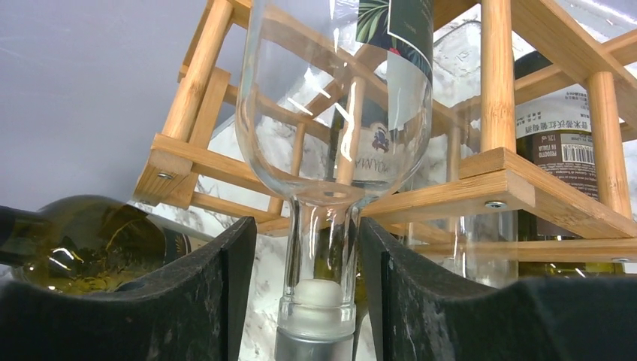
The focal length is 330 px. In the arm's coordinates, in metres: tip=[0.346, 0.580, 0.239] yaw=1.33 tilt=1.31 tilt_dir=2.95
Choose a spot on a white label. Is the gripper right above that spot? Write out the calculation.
White label: at (556, 112)
Going straight down, the gripper lands at: (308, 223)
Gap right in the picture ≈ 0.166 m
Gap up in the picture ≈ 0.100 m
Picture right, in the arm's axes = (cos(yaw), sin(yaw)) = (cos(1.33), sin(1.33)) = (0.238, 0.971)
Picture up, in the arm's axes = (-sin(yaw), cos(yaw)) = (-0.971, 0.238)
Move = gap right * picture right + gap up * picture up = 0.166 * (0.238, 0.971) + 0.100 * (-0.971, 0.238) = (-0.058, 0.185) m
Target = tip + move = (0.346, 0.580) + (-0.058, 0.185) = (0.288, 0.765) m
Length of the move = sqrt((-0.058)^2 + 0.185^2) = 0.194 m
Lined up (within 0.02 m)? 0.194 >= 0.02, so no
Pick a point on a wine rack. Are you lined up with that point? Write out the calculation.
Wine rack: at (498, 178)
Going straight down, the gripper lands at: (308, 223)
Gap right in the picture ≈ 0.076 m
Gap up in the picture ≈ 0.004 m
Picture right, in the arm's axes = (cos(yaw), sin(yaw)) = (cos(1.33), sin(1.33)) = (0.238, 0.971)
Picture up, in the arm's axes = (-sin(yaw), cos(yaw)) = (-0.971, 0.238)
Move = gap right * picture right + gap up * picture up = 0.076 * (0.238, 0.971) + 0.004 * (-0.971, 0.238) = (0.014, 0.075) m
Target = tip + move = (0.346, 0.580) + (0.014, 0.075) = (0.360, 0.655) m
Length of the move = sqrt(0.014^2 + 0.075^2) = 0.076 m
Lined up (within 0.02 m)? 0.076 >= 0.02, so no
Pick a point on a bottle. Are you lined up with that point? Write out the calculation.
Bottle: at (80, 246)
Going straight down, the gripper lands at: (308, 223)
Gap right in the picture ≈ -0.149 m
Gap up in the picture ≈ 0.003 m
Picture right, in the arm's axes = (cos(yaw), sin(yaw)) = (cos(1.33), sin(1.33)) = (0.238, 0.971)
Picture up, in the arm's axes = (-sin(yaw), cos(yaw)) = (-0.971, 0.238)
Move = gap right * picture right + gap up * picture up = -0.149 * (0.238, 0.971) + 0.003 * (-0.971, 0.238) = (-0.038, -0.144) m
Target = tip + move = (0.346, 0.580) + (-0.038, -0.144) = (0.308, 0.436) m
Length of the move = sqrt((-0.038)^2 + (-0.144)^2) = 0.149 m
Lined up (within 0.02 m)? 0.149 >= 0.02, so no
